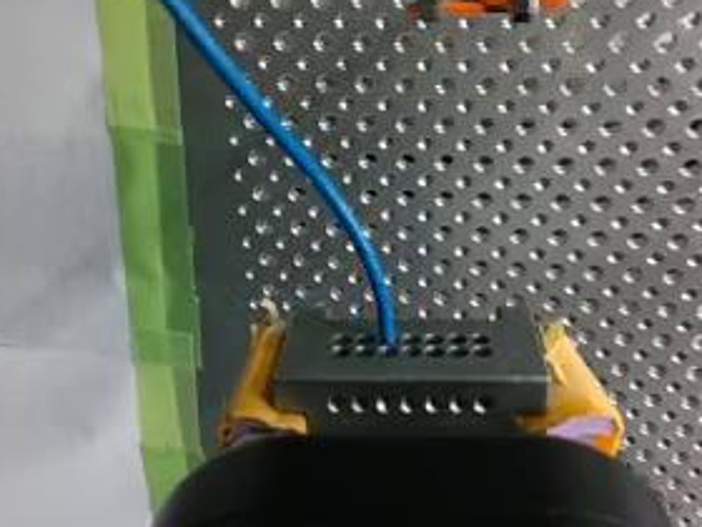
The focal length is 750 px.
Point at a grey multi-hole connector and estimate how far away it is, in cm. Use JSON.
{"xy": [452, 382], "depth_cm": 11.1}
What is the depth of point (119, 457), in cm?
51.4
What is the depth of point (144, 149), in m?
0.407
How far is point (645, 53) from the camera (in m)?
0.351
